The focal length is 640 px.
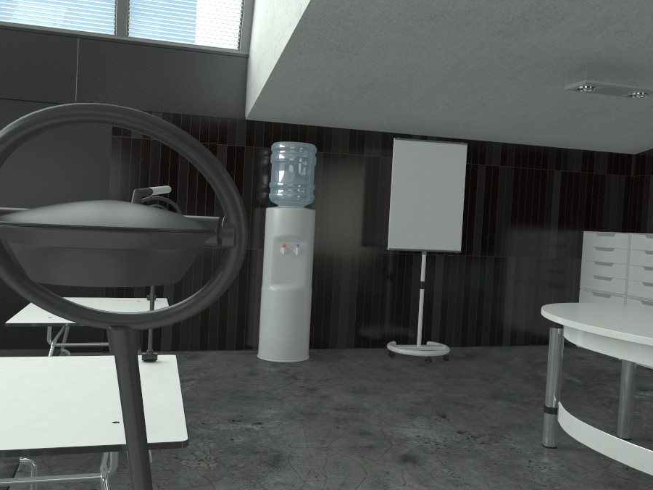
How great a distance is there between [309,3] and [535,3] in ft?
4.05

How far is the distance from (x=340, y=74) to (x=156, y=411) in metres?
3.31

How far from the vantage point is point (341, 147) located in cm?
573

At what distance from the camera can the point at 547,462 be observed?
10.5ft

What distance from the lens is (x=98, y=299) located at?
3.66 meters

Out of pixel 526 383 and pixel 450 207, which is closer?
pixel 526 383

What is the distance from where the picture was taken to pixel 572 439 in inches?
140

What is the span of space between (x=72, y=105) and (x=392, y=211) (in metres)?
5.20

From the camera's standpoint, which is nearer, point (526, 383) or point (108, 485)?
point (108, 485)

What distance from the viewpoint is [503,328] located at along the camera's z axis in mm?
6273

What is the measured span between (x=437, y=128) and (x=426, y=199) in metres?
0.69

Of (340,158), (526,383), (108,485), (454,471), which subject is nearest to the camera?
(108,485)

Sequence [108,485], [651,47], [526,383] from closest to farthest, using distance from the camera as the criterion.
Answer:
1. [108,485]
2. [651,47]
3. [526,383]

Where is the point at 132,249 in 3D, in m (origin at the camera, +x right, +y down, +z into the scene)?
(-0.09, 0.00, 0.32)

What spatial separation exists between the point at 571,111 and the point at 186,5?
3.27m

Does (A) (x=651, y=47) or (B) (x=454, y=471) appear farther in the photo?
(A) (x=651, y=47)

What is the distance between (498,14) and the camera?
358cm

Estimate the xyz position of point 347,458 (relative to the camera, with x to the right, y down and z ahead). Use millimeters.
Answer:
(103, 1045, 3156)

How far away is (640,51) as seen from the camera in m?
4.06

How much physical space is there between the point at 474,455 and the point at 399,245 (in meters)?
2.49

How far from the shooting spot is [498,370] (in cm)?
521

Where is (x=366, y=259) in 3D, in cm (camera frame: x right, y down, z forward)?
(36, 13, 584)

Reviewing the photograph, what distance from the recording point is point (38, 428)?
1461mm
